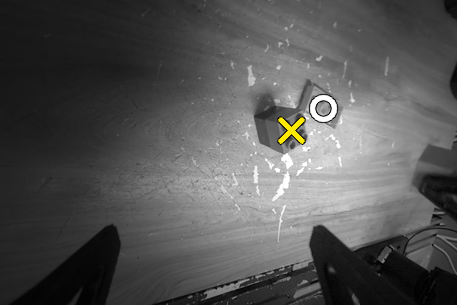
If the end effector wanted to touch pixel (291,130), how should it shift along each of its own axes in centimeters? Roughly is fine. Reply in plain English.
Shift 7 cm right, 0 cm up and 10 cm forward.

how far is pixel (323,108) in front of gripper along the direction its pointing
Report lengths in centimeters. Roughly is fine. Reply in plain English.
Still 16 cm.

